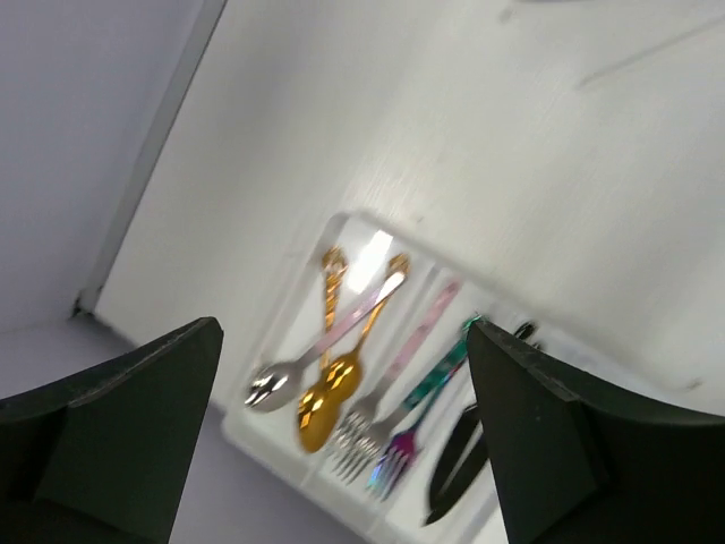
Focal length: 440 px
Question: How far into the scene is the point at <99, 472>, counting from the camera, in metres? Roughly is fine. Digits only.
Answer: 0.08

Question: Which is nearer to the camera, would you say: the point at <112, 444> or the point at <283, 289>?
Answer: point at <112, 444>

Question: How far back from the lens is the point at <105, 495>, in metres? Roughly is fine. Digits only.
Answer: 0.08

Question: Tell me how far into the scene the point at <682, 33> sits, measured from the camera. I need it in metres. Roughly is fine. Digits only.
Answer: 0.35

